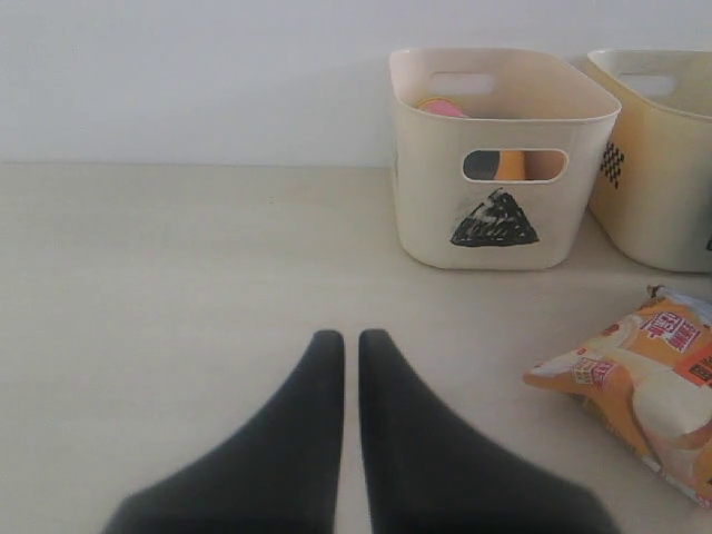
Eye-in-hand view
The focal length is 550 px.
Question: What's the z-distance of the orange packet at (644,389) from the camera?
Answer: The orange packet at (644,389) sits about 307 mm away.

Question: What's the z-distance of the point at (615,357) from the camera?
Answer: The point at (615,357) sits about 332 mm away.

Question: What's the z-distance of the triangle bin at (429,200) from the camera?
Answer: The triangle bin at (429,200) sits about 453 mm away.

Question: What's the z-distance of the point at (268,56) from the camera?
Answer: The point at (268,56) sits about 621 mm away.

